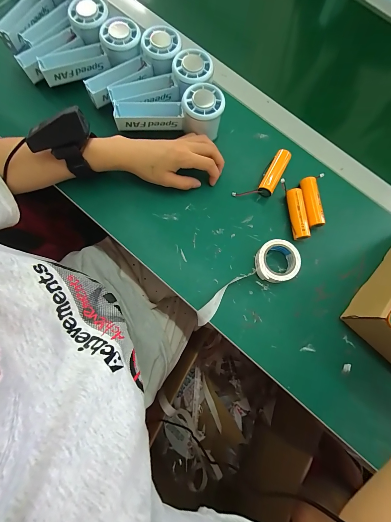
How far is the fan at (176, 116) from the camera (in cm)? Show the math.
Edges: (115, 103), (222, 114)
Actual size ≈ 15.4 cm
Apparent size = √((222 - 115)² + (114 - 103)²) = 108 px
Focal length ≈ 250 px
Distance from the camera = focal length × actual size / apparent size = 250 × 15.4 / 108 = 35.6 cm
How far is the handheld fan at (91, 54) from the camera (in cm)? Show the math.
Edges: (43, 76), (139, 28)
Actual size ≈ 15.7 cm
Apparent size = √((139 - 43)² + (76 - 28)²) = 107 px
Distance from the camera = focal length × actual size / apparent size = 250 × 15.7 / 107 = 36.7 cm
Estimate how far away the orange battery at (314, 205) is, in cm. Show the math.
Edges: (307, 177), (317, 226)
Actual size ≈ 7.2 cm
Apparent size = √((317 - 307)² + (226 - 177)²) = 50 px
Distance from the camera = focal length × actual size / apparent size = 250 × 7.2 / 50 = 36.0 cm
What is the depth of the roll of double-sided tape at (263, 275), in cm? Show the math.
Edges: (196, 311), (300, 256)
Actual size ≈ 15.7 cm
Apparent size = √((300 - 196)² + (311 - 256)²) = 118 px
Distance from the camera = focal length × actual size / apparent size = 250 × 15.7 / 118 = 33.3 cm
